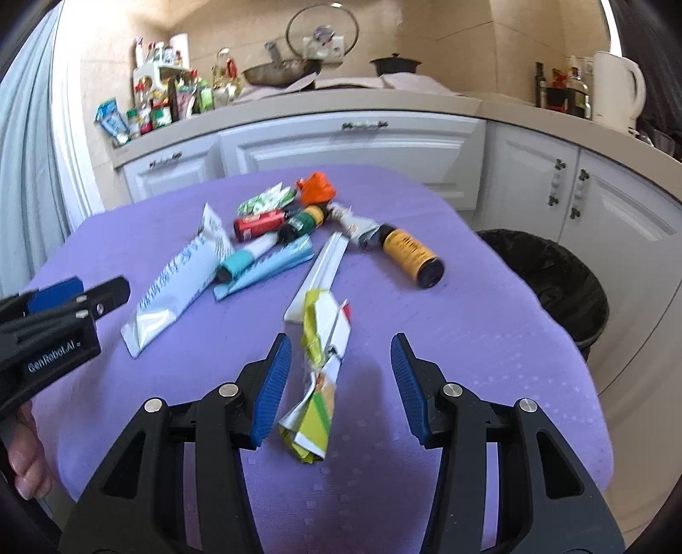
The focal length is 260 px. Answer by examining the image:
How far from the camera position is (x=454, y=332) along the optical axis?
145 mm

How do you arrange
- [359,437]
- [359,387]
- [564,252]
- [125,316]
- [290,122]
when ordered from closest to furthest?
[359,437] < [359,387] < [125,316] < [564,252] < [290,122]

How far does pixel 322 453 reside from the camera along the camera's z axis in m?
0.089

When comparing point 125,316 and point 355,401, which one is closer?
point 355,401

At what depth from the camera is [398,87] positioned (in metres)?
0.598

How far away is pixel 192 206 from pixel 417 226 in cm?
35.0

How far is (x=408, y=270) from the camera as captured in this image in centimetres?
18.3

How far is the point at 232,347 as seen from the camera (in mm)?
146

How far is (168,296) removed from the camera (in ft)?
0.523

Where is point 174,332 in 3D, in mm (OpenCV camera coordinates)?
(-118, 41, 156)

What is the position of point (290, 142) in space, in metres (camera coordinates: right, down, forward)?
(-0.136, -0.350, 0.625)

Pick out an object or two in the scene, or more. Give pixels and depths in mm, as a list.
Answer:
- white stick sachet (318, 277): 185 mm
- purple tablecloth (490, 341): 134 mm
- orange scrap (316, 190): 299 mm
- crumpled yellow-green wrapper (321, 385): 109 mm
- yellow-label bottle (410, 253): 183 mm
- big white tube (178, 281): 164 mm

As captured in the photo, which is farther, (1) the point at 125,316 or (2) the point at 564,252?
(2) the point at 564,252

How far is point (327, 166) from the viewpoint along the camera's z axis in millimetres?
482

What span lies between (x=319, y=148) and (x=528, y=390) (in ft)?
2.257

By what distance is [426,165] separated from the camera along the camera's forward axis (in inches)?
27.65

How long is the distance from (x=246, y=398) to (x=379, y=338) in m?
0.090

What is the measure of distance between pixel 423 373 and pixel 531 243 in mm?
445
